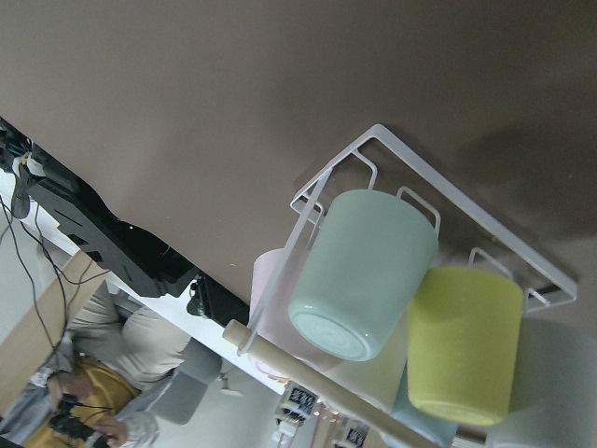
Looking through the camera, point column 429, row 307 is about 0.273 m away.
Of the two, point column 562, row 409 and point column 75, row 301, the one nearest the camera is point column 562, row 409.
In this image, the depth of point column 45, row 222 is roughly 1.015 m.
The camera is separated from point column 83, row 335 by 1.522 m.
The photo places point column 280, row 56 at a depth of 0.308 m.
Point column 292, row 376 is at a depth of 0.281 m.
